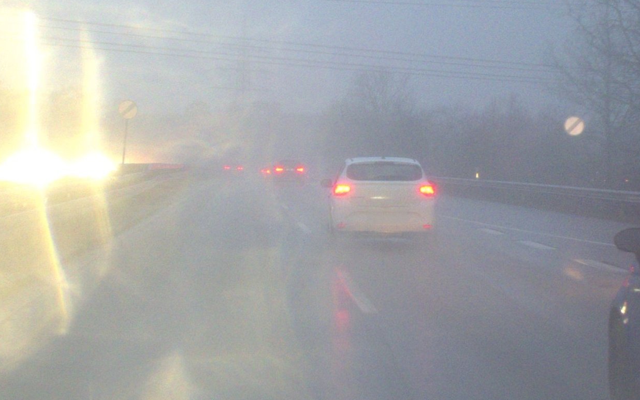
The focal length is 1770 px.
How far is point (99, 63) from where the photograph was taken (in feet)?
174

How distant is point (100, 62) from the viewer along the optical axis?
5312 centimetres

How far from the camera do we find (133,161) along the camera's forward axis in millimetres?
53284

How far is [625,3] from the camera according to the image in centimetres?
5387

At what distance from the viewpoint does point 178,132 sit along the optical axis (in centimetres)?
5346

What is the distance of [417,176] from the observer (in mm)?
27336

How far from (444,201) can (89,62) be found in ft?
91.0

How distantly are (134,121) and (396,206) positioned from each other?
88.9 feet

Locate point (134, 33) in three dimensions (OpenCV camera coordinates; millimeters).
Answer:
(-5563, -4976, 53168)

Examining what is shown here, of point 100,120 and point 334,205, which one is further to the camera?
point 100,120

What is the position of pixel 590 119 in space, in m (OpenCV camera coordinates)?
(8.25, -2.45, 54.21)

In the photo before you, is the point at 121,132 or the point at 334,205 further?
the point at 121,132

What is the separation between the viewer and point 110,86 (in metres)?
53.3

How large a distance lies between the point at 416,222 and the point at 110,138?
27.3 meters

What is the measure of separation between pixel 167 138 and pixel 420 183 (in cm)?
2693

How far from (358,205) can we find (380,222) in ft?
1.48

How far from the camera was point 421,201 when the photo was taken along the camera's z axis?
89.3 ft

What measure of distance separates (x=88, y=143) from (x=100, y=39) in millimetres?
3130

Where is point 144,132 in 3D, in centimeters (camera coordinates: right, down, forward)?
(-530, -202, 5349)

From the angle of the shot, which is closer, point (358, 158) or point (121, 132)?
point (358, 158)

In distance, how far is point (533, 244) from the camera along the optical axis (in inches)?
2144
